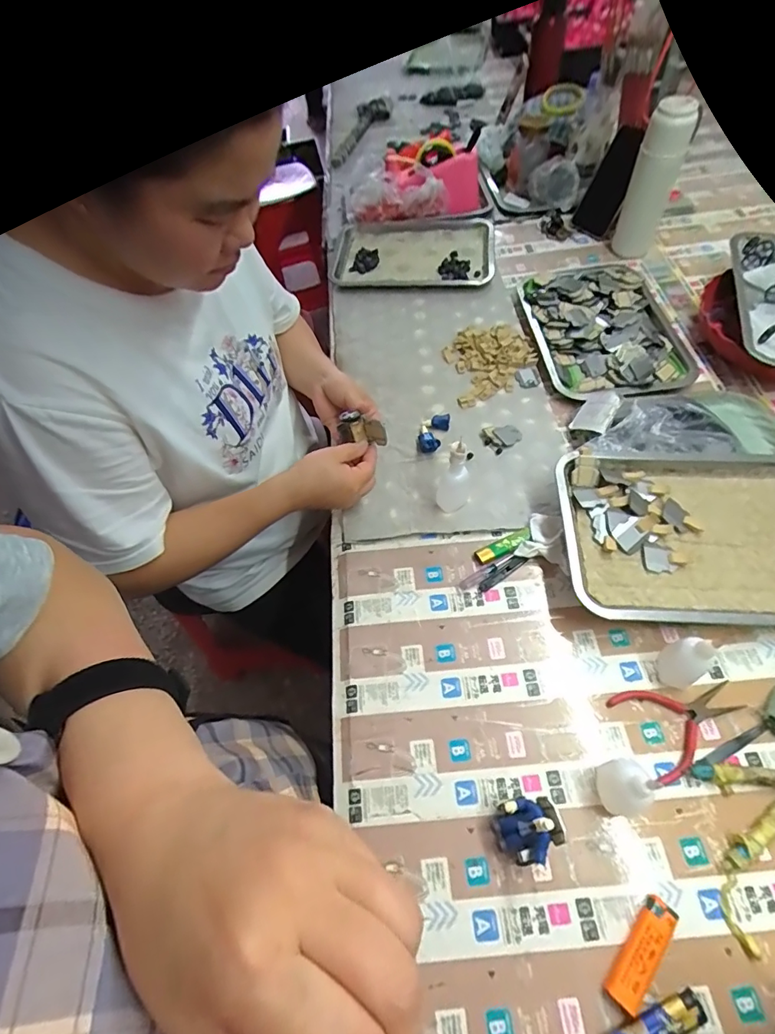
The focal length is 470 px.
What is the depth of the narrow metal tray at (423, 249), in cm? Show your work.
Edges: (335, 255), (494, 252)
True size parallel to the image plane ≈ 32.3 cm
Size in pixels = sqrt((494 - 335)^2 + (255 - 252)^2) = 159 px
Distance = focal length * true size / size in pixels = 470 * 32.3 / 159 = 95.5 cm
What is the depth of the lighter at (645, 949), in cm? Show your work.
Edges: (665, 903), (617, 1006)
True size parallel to the image plane ≈ 9.1 cm
Size in pixels = sqrt((665 - 617)^2 + (1006 - 903)^2) = 114 px
Distance = focal length * true size / size in pixels = 470 * 9.1 / 114 = 37.5 cm
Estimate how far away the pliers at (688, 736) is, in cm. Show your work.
Edges: (606, 703), (743, 708)
True size parallel to the image plane ≈ 13.7 cm
Size in pixels = sqrt((743 - 606)^2 + (708 - 703)^2) = 137 px
Distance = focal length * true size / size in pixels = 470 * 13.7 / 137 = 47.0 cm
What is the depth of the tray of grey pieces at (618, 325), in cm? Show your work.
Edges: (518, 287), (697, 378)
True size parallel to the image plane ≈ 33.0 cm
Size in pixels = sqrt((697 - 518)^2 + (378 - 287)^2) = 201 px
Distance = focal length * true size / size in pixels = 470 * 33.0 / 201 = 77.2 cm
